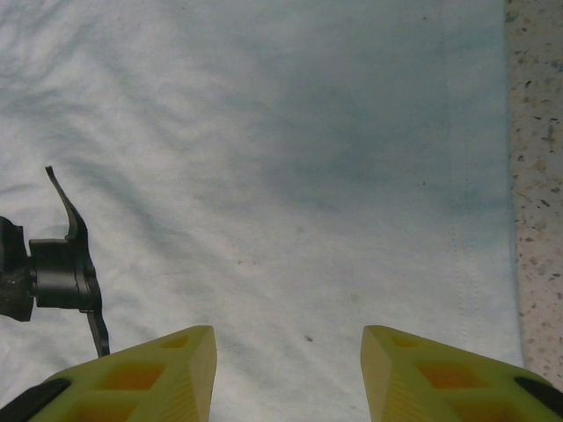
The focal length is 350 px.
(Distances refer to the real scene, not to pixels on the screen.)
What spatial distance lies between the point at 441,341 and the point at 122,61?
19.2cm

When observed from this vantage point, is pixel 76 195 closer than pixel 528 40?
No

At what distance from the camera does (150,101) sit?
0.537 feet

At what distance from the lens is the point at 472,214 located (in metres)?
0.13

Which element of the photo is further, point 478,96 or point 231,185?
point 231,185

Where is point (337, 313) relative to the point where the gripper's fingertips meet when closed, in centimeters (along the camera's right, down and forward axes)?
(2.2, 0.8, 5.6)

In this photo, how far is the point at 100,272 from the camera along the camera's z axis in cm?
17.8

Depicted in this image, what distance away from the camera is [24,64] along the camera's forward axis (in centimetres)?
18.1

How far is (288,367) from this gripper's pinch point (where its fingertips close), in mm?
73

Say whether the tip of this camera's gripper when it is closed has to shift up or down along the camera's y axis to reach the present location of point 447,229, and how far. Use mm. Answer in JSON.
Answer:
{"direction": "up", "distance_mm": 29}

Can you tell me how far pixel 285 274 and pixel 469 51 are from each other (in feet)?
0.38

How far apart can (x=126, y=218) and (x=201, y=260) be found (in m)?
0.05

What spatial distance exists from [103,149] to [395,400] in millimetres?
169

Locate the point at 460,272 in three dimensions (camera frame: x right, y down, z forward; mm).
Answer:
(70, 23, 135)

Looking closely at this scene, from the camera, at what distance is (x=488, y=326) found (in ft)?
0.44

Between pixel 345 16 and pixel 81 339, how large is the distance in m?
0.21

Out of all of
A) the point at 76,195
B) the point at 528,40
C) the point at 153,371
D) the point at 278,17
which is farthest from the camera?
the point at 76,195

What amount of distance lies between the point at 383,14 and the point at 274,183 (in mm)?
80

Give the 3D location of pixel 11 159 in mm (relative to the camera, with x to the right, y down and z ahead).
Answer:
(-149, -30, 187)

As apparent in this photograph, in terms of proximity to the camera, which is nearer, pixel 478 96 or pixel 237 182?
pixel 478 96

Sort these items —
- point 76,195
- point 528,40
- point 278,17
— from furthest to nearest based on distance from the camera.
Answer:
1. point 76,195
2. point 278,17
3. point 528,40

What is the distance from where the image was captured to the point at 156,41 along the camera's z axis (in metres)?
0.16

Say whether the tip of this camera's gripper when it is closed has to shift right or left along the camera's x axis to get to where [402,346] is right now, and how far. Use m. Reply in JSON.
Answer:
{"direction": "right", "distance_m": 0.025}

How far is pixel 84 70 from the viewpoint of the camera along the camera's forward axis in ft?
0.56

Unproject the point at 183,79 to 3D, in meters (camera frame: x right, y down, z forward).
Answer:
(-0.046, -0.062, 0.159)

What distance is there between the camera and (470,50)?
5.03 inches

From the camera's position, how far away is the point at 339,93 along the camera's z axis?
0.464 ft
